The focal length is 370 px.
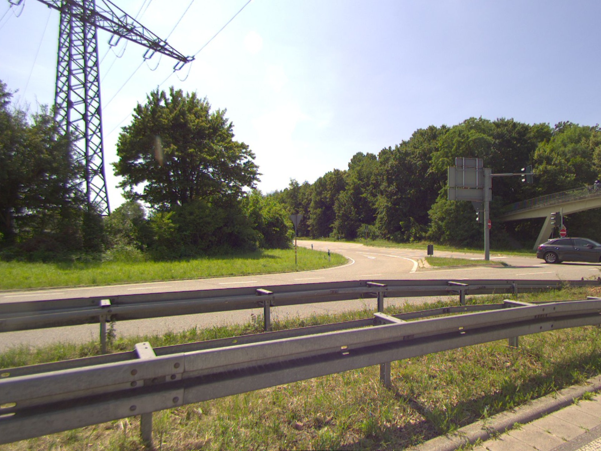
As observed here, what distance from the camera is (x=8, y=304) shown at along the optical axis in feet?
28.6

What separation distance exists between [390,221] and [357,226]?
12.3 m

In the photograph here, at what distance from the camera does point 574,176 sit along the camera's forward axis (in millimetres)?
50366

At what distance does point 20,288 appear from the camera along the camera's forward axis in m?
12.0

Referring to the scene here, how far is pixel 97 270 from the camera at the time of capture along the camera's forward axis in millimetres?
15100

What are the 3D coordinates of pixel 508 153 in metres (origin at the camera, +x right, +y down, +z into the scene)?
(31.15, -10.26, 53.45)

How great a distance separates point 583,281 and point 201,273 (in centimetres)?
1339

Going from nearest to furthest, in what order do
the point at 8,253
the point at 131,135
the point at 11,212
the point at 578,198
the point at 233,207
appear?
the point at 8,253 < the point at 11,212 < the point at 131,135 < the point at 233,207 < the point at 578,198

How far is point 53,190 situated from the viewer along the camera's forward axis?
21164mm

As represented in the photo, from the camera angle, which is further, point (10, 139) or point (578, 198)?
point (578, 198)

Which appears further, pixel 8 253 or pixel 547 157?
pixel 547 157

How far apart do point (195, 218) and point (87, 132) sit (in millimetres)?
11492

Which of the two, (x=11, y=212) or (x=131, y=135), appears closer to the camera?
(x=11, y=212)

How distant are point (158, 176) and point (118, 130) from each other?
380cm

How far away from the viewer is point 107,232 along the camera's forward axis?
21787mm

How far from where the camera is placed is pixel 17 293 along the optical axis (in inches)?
426

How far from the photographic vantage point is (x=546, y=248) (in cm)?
2310

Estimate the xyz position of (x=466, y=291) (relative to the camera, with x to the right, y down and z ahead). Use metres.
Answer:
(3.49, 1.33, 7.55)

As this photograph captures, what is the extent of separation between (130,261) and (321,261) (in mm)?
10360

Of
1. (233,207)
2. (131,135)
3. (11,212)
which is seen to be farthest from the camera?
(233,207)

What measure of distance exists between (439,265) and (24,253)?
20227 mm

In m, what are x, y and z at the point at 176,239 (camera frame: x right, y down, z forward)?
(-7.18, 0.77, 22.01)

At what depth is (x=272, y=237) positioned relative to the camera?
37.5 meters
